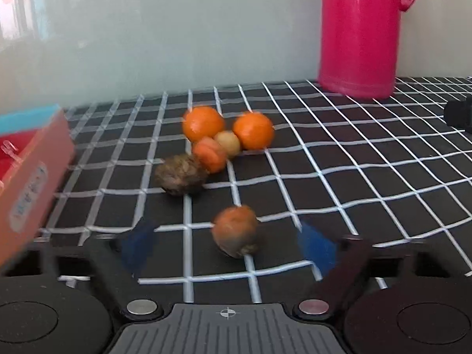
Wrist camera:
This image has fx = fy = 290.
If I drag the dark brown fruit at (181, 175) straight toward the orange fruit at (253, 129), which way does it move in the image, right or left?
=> right
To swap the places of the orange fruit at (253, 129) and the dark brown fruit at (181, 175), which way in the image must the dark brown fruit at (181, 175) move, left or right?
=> right
